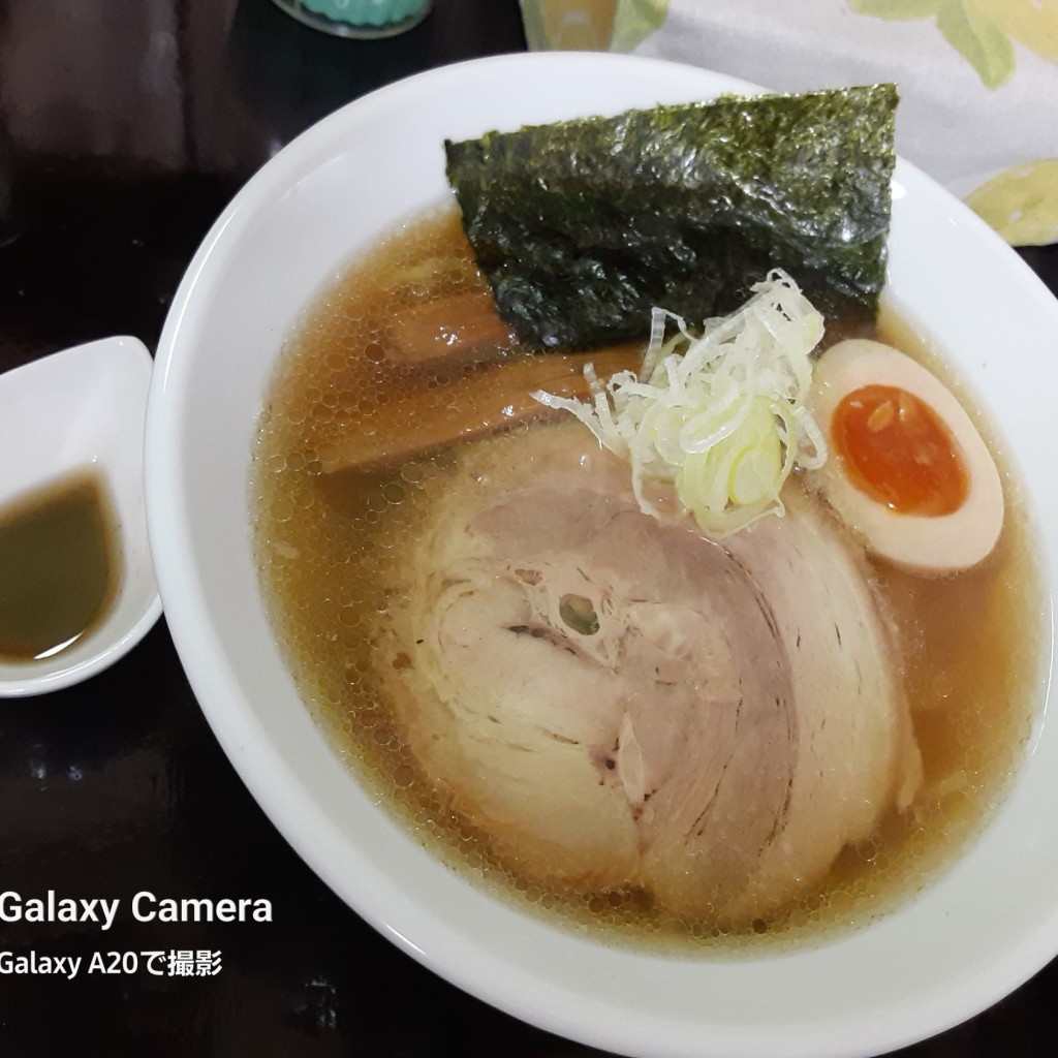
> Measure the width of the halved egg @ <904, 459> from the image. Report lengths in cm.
Just about 3.6 cm.
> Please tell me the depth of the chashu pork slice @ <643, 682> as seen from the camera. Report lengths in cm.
It's roughly 29.0 cm from the lens.
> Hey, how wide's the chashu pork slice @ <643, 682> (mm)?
Around 110 mm across.
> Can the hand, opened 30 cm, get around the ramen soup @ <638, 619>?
Yes
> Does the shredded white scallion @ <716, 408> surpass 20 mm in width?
Yes
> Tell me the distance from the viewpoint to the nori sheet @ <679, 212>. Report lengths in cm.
Looks like 31.1 cm.
